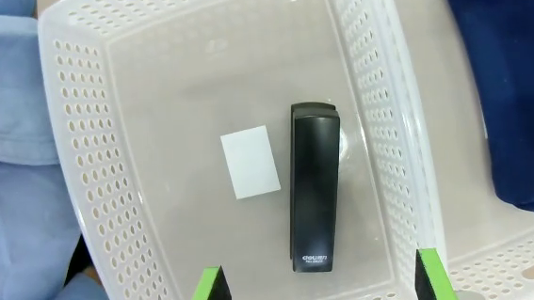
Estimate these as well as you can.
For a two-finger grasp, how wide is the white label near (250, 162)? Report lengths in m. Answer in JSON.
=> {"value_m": 0.034}
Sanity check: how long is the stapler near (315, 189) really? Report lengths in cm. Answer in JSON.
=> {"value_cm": 11.5}
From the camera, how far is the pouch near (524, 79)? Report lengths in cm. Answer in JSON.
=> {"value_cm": 20.1}
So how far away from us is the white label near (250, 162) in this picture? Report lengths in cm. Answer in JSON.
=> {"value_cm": 25.6}
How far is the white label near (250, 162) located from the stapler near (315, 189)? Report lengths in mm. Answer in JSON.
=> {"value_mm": 65}
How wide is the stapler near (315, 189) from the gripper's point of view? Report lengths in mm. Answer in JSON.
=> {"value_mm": 30}
